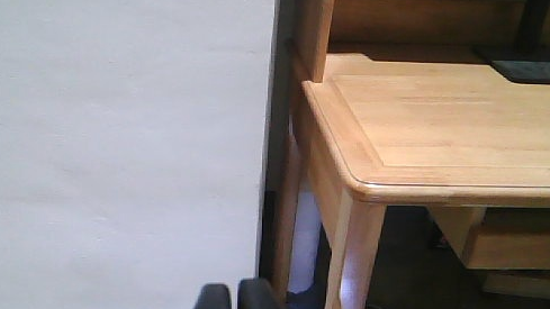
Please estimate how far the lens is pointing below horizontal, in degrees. 28
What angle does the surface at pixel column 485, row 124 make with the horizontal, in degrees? 0
